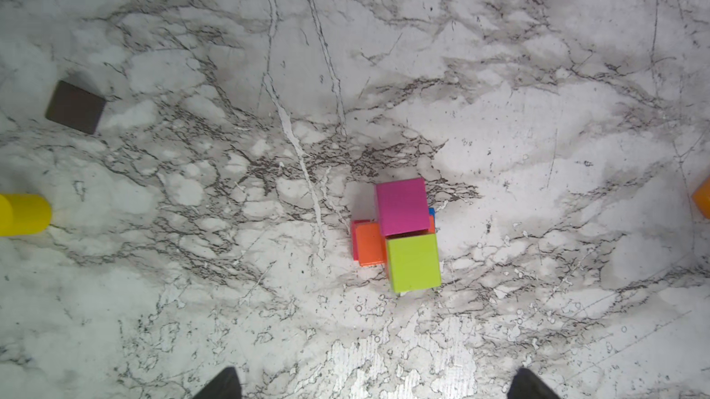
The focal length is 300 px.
Query: How wide does the hand have to open to take the lime cube at (414, 263)? Round it.
Result: Approximately 3cm.
Query: What's the depth of the lime cube at (414, 263) in this frame? Round it.
Result: I'd estimate 18cm.
Query: Camera-to-magenta cube at (401, 207) range? Round it.
Result: About 18cm from the camera.
Query: What distance is the tower from the camera at? Round it.
Result: The depth is 19cm.
